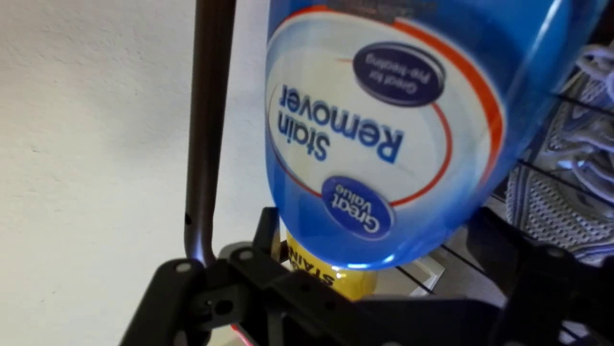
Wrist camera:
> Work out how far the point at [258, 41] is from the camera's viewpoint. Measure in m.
0.539 m
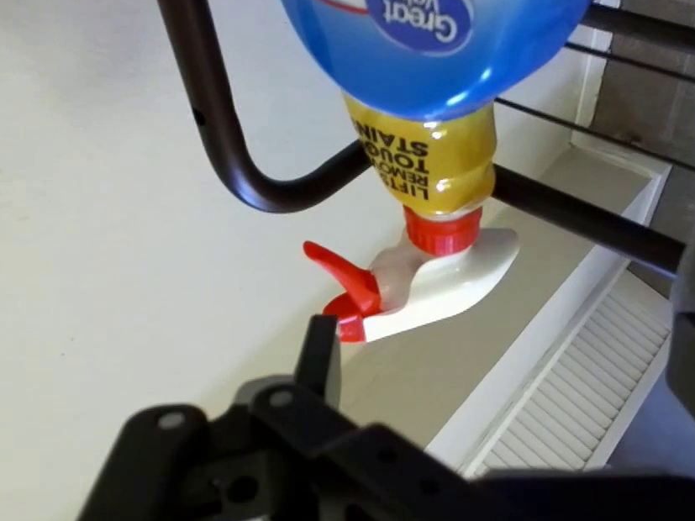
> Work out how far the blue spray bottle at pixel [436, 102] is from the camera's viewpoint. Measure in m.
0.174 m
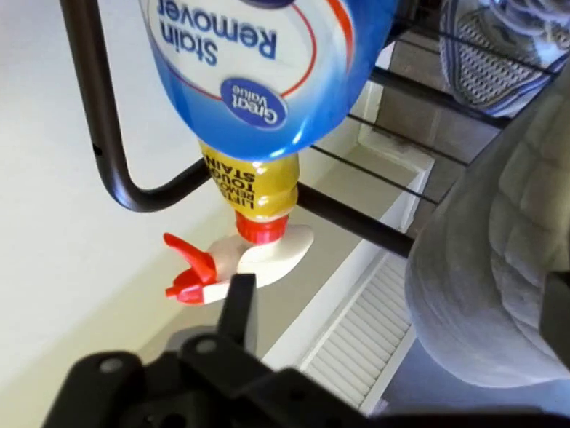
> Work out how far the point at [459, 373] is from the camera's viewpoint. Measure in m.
0.256 m
